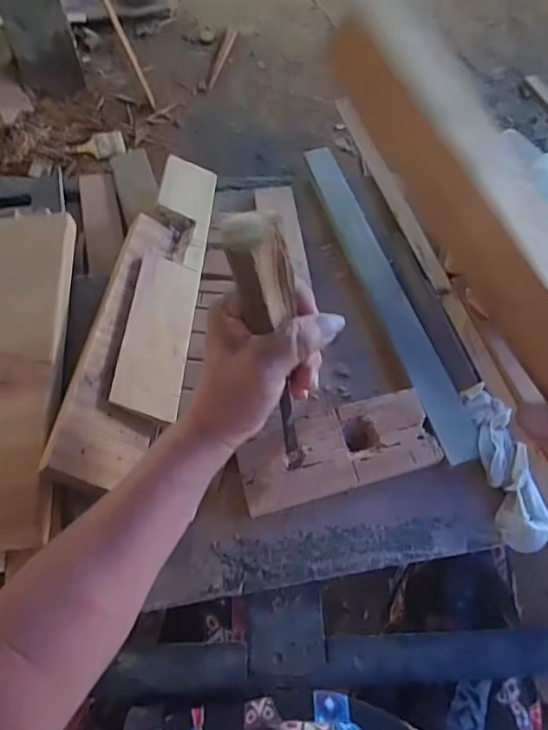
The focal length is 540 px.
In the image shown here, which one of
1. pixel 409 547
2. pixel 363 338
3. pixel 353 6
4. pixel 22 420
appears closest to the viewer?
pixel 22 420

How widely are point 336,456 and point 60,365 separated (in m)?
0.23

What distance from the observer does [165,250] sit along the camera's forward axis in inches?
19.30

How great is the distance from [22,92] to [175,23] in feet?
2.24

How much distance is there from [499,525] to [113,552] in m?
0.31

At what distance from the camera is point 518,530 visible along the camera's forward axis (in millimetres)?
428

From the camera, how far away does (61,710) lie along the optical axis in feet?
0.93

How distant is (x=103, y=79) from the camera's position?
183.6 cm

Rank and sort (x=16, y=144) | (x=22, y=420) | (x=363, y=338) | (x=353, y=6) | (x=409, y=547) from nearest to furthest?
(x=22, y=420) < (x=409, y=547) < (x=363, y=338) < (x=16, y=144) < (x=353, y=6)

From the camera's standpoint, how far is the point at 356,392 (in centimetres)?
49.3

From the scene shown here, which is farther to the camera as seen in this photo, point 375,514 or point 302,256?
point 302,256

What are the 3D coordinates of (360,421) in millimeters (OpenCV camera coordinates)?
(74, 49, 462)

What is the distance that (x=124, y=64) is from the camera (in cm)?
185.3

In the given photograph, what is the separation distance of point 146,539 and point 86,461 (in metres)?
0.10

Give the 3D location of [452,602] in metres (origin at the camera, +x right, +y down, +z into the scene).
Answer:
(0.168, 0.223, 0.506)

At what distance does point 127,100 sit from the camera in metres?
1.78

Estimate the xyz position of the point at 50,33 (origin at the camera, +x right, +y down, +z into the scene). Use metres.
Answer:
(-0.671, -0.996, 1.614)

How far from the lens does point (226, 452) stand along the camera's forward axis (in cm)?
33.3

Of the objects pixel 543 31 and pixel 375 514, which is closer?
pixel 375 514

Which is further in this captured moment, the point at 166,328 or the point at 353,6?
the point at 353,6

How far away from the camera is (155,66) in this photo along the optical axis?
6.172 ft

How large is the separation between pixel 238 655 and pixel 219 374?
0.751 feet

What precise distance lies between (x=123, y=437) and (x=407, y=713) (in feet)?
1.10
